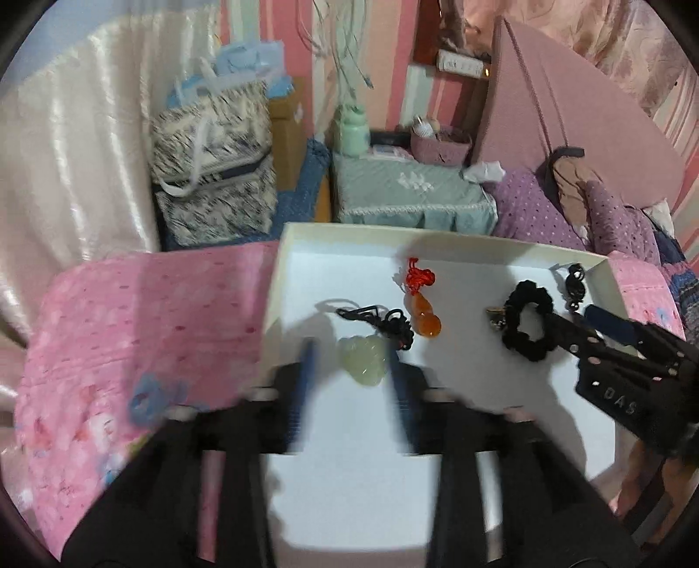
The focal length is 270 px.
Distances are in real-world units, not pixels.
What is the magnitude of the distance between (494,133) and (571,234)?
392 millimetres

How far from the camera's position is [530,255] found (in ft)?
0.656

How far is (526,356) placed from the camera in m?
0.168

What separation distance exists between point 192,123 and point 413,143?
66.9 centimetres

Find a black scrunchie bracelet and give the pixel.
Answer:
(529, 326)

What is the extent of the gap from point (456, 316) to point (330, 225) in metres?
0.113

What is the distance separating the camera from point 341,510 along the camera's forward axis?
0.119m

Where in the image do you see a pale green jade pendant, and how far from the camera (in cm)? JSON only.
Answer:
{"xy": [365, 361], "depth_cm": 16.2}

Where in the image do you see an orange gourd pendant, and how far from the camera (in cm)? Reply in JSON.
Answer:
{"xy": [426, 317], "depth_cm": 18.1}

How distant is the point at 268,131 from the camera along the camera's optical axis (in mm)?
465

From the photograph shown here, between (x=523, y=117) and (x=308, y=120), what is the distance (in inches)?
27.77

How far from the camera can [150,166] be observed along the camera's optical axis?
0.368 metres

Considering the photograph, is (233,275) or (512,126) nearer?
(233,275)

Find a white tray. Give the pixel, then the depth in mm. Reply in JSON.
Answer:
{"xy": [393, 234], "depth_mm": 188}

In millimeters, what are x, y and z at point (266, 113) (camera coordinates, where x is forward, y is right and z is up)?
(439, -162, 323)

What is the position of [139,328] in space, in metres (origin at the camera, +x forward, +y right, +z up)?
(0.165, -0.168, -0.040)

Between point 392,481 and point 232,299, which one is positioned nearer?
point 392,481

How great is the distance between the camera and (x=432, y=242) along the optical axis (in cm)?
19.5

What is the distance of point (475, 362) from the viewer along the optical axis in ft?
0.561

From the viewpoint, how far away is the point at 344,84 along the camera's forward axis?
2.183 ft

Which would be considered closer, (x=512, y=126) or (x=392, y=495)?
(x=392, y=495)
